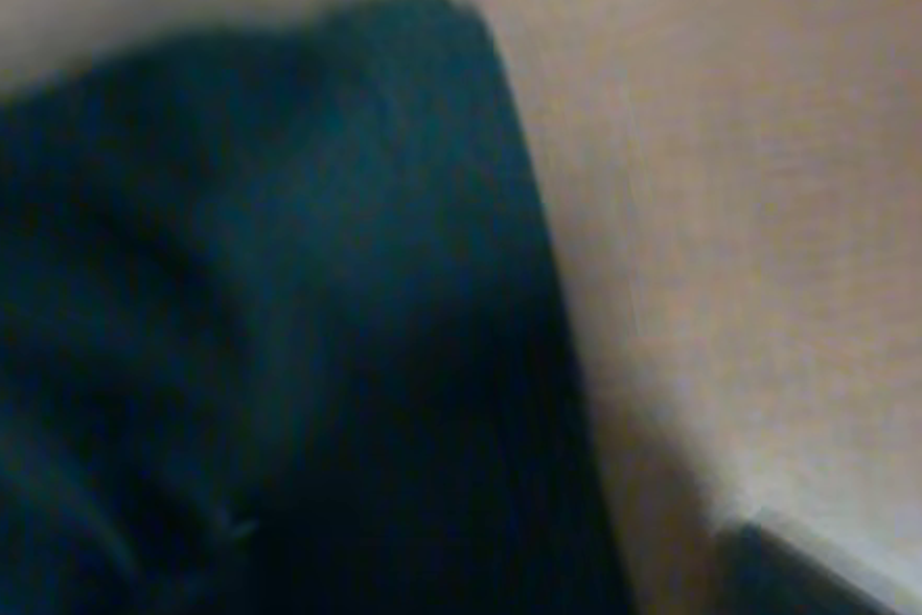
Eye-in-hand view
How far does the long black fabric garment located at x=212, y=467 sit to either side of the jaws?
left: 0.041 m

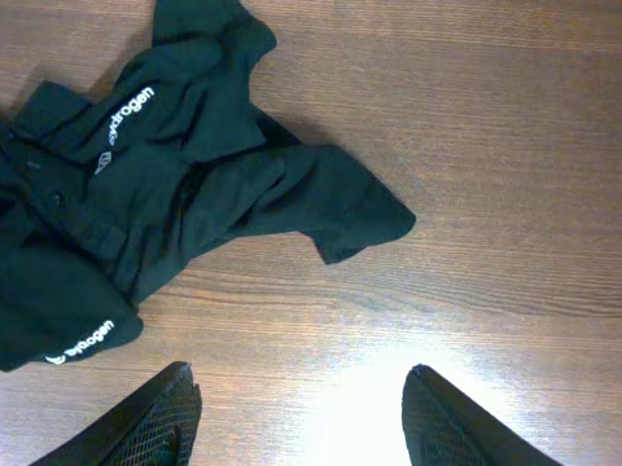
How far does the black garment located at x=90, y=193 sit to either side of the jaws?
left: 0.184 m

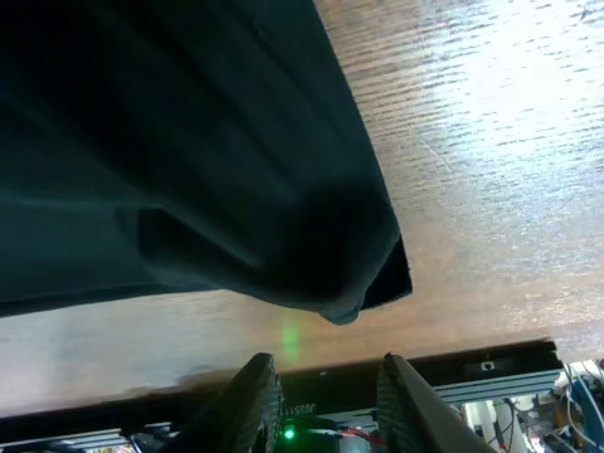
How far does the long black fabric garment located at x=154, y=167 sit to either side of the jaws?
left: 0.055 m

